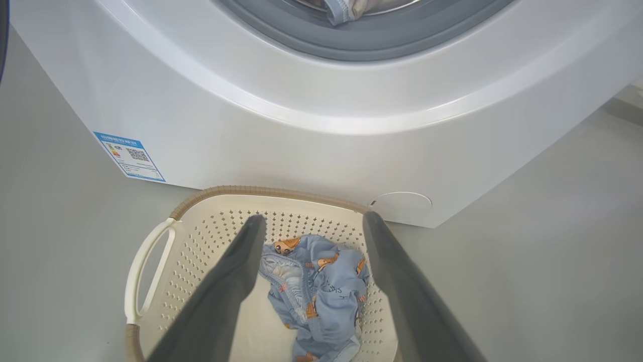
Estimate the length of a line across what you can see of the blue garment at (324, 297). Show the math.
Actual span ≈ 14.7 cm
Endpoints: (268, 297), (365, 297)
Span in the image = 365 - 268 = 97 px
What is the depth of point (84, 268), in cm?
36.8
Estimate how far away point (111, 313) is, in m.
0.345
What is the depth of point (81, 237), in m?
0.390
